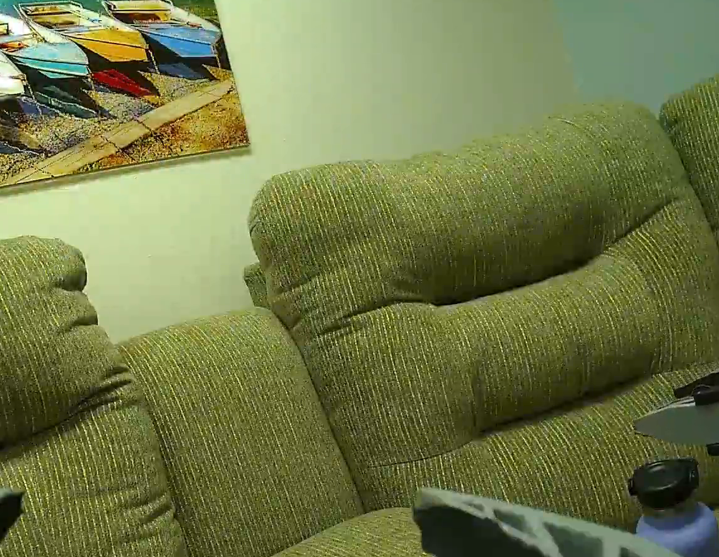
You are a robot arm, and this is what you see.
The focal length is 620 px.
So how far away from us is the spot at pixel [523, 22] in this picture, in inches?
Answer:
72.1 inches
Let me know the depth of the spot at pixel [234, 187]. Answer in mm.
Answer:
1270 millimeters
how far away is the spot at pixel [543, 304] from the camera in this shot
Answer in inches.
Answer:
38.6 inches
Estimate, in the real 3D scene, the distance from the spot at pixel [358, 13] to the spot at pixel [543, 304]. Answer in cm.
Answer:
89.3 centimeters
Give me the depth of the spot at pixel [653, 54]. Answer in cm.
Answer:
171.1 centimeters
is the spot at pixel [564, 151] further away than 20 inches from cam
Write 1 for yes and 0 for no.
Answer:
1
